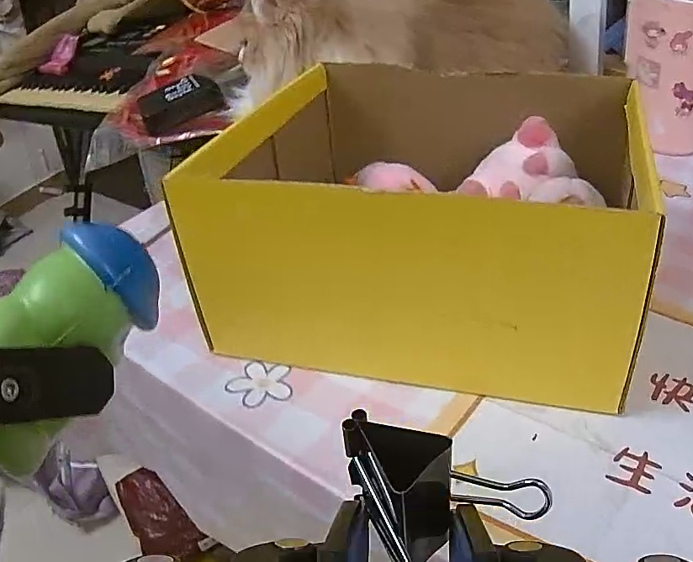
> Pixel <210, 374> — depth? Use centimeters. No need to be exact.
36 centimeters
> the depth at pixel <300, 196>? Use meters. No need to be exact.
0.29 meters
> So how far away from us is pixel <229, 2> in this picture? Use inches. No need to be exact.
40 inches
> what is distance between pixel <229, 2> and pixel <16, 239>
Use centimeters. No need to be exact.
174 centimeters
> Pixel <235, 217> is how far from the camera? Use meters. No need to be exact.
0.31 meters
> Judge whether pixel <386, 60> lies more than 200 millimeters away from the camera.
yep
